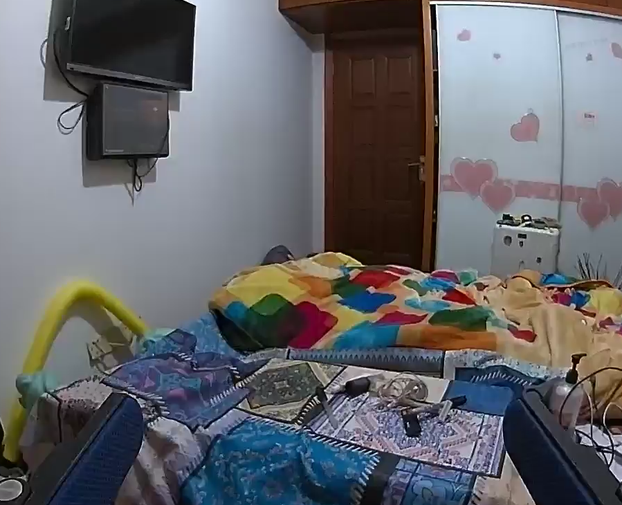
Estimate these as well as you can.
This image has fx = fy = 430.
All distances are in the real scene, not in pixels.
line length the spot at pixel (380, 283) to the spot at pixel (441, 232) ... 4.1 feet.
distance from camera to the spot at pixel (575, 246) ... 7.2 feet.
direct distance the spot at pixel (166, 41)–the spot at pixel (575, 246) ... 7.9 feet.
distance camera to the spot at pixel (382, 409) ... 2.3 feet.
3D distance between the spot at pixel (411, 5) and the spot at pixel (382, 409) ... 8.5 feet.
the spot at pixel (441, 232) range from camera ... 8.1 feet.
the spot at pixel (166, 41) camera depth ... 5.1 feet.
